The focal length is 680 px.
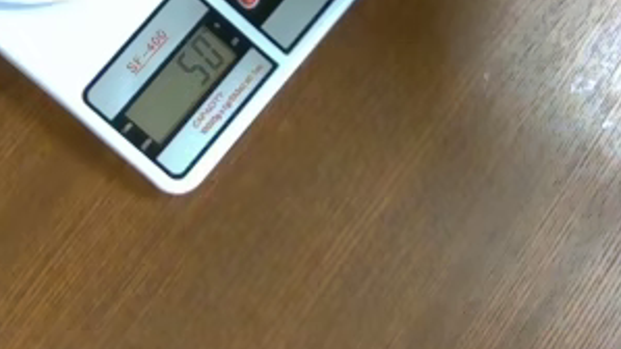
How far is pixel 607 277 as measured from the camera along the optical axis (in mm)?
335

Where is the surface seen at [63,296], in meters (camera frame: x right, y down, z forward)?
(-0.107, 0.053, 0.279)

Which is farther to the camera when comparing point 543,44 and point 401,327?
point 543,44

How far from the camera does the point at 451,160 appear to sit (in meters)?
0.33

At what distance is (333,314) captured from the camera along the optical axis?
305 mm

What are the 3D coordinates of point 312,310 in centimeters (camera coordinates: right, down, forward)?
(0.0, 6.0, 30.3)

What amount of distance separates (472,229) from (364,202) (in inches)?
2.00

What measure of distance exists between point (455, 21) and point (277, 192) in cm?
11.8

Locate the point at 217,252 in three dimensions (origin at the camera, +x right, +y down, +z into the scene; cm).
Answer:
(-4.2, 3.4, 29.7)

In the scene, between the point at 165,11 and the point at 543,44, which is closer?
the point at 165,11

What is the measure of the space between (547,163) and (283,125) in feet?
0.41

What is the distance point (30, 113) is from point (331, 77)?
0.14 metres

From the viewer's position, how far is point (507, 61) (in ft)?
1.11

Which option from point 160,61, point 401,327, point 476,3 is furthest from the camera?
point 476,3

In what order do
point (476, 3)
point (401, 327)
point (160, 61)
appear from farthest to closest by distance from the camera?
point (476, 3) > point (401, 327) > point (160, 61)

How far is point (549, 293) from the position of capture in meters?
0.33

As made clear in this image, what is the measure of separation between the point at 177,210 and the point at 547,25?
0.644 ft

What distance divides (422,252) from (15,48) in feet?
0.65

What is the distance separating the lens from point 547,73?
34.1 centimetres

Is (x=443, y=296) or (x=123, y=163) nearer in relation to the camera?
(x=123, y=163)

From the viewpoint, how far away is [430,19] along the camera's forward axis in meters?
0.33

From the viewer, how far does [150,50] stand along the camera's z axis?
11.02 inches

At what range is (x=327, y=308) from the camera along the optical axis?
0.999ft
